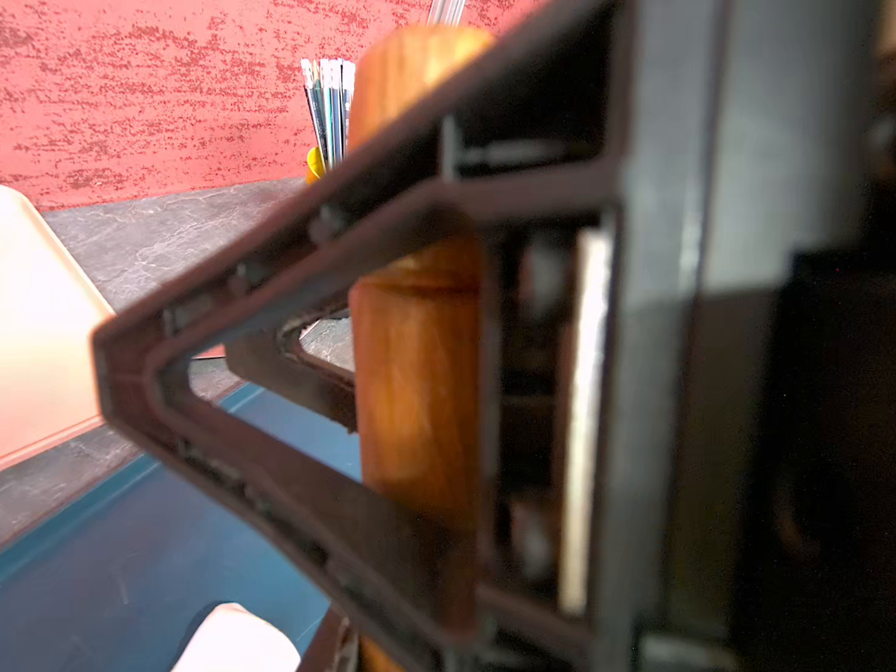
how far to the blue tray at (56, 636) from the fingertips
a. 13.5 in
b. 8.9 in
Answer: b.
